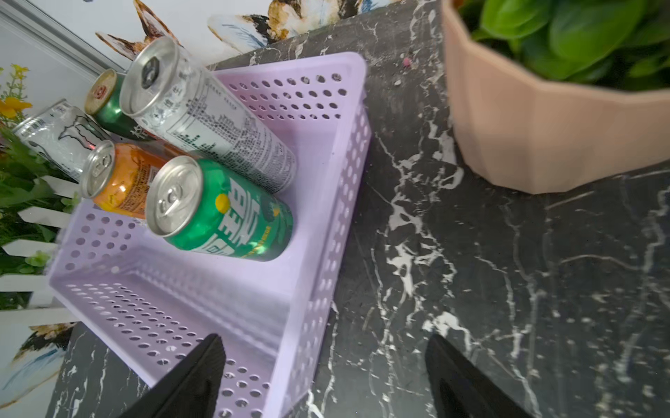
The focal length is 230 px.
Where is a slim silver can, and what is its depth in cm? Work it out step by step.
Location: (175, 99)
Edge pixels: (187, 151), (234, 95)
Apparent size = √((234 - 187)² + (151 - 95)²) = 73 px
Real size ≈ 5.4 cm
Distance = focal length · real size / apparent size = 230 · 5.4 / 73 = 17.0 cm
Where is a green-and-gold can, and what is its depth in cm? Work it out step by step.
Location: (213, 214)
Edge pixels: (212, 253), (227, 169)
Apparent size = √((227 - 212)² + (253 - 169)²) = 85 px
Real size ≈ 6.2 cm
Distance = focal length · real size / apparent size = 230 · 6.2 / 85 = 16.8 cm
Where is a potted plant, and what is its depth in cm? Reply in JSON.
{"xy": [559, 68], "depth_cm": 9.3}
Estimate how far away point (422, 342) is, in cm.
18.0
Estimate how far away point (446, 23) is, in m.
0.104
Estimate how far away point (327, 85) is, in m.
0.214
